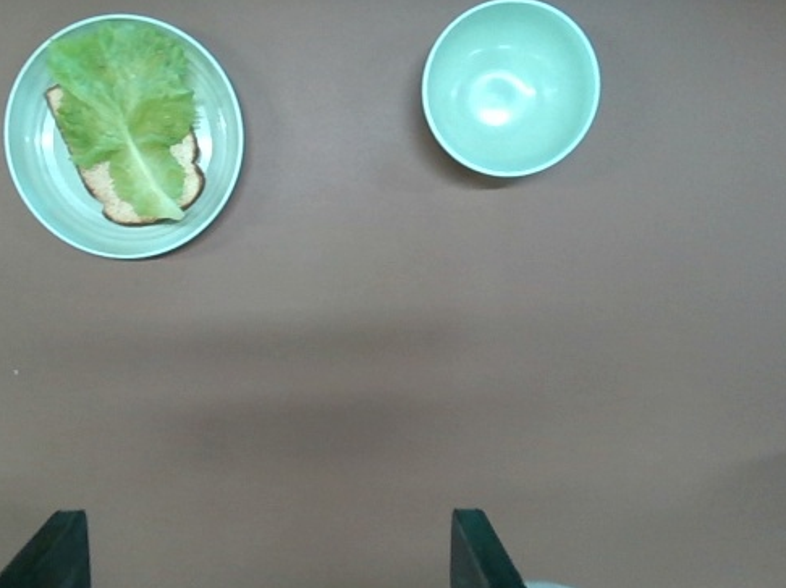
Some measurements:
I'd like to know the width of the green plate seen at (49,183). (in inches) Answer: 8 inches
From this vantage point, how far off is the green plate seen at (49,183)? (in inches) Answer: 21 inches
